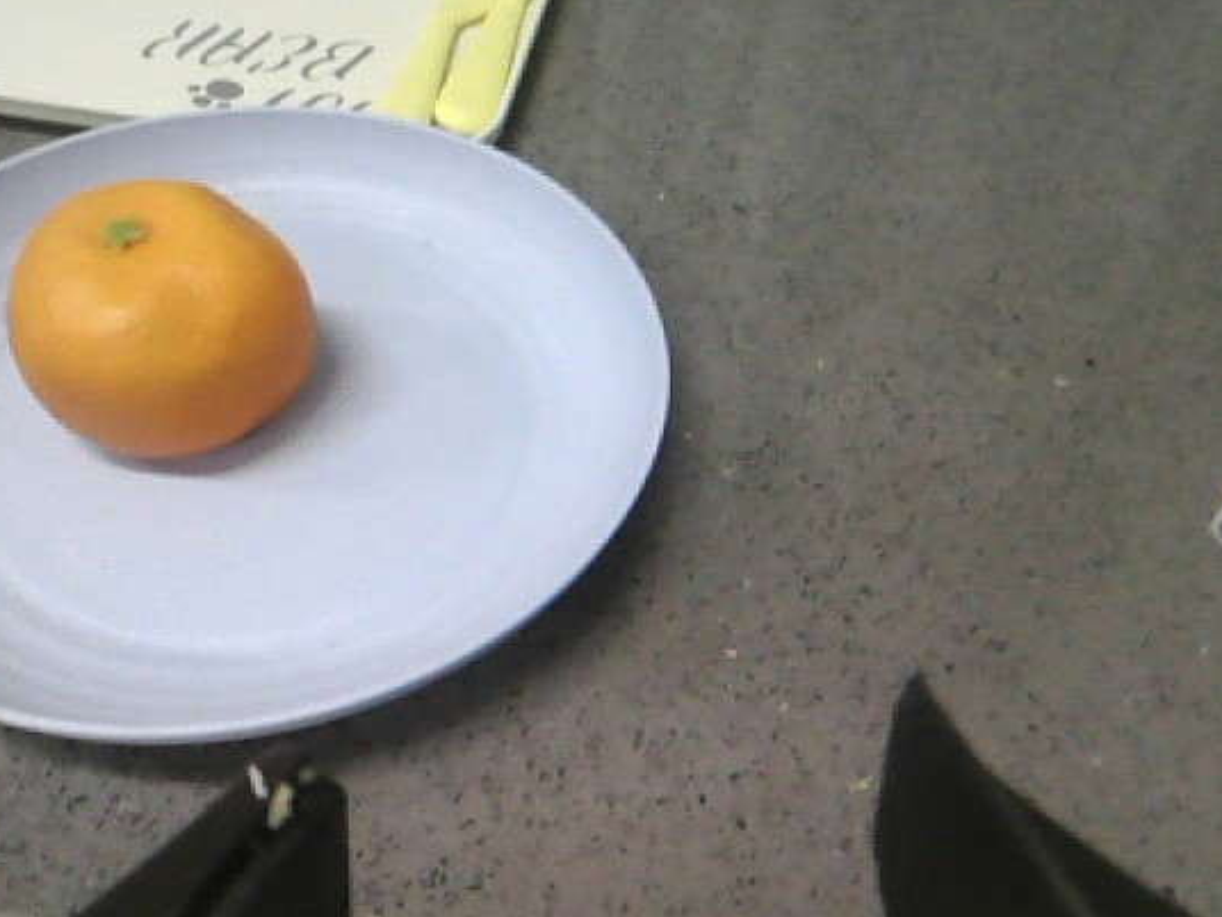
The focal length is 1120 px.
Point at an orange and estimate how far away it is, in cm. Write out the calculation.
Location: (163, 322)
Opposite edges: (161, 181), (161, 457)
Span in pixels = 457 - 181 = 276 px
Physical span ≈ 7.1 cm
Depth = focal length · physical span / span in pixels = 1120 · 7.1 / 276 = 28.8 cm
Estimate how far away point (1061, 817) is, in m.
0.26
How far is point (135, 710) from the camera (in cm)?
25.5
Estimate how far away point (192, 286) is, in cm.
27.4
